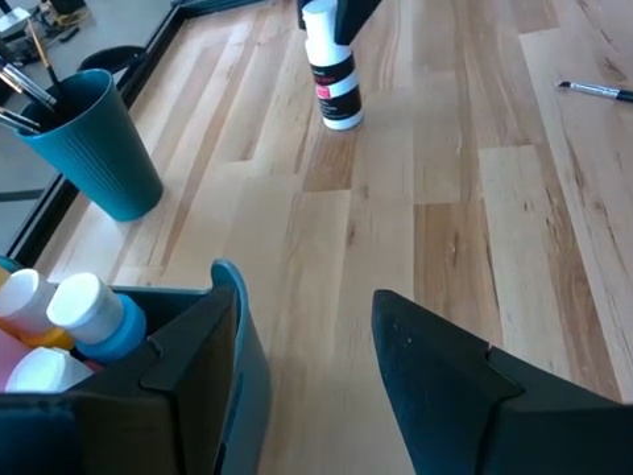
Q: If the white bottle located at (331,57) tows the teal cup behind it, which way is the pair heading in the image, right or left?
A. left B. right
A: B
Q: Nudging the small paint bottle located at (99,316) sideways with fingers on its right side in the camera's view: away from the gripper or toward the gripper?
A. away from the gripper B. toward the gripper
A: A
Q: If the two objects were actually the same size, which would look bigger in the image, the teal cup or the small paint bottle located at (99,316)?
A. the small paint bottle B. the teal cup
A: A
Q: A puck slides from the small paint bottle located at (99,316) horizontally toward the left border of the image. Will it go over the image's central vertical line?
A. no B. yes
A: A
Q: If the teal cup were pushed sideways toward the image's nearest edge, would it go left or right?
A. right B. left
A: B
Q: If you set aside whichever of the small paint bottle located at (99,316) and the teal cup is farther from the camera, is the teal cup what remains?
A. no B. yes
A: A
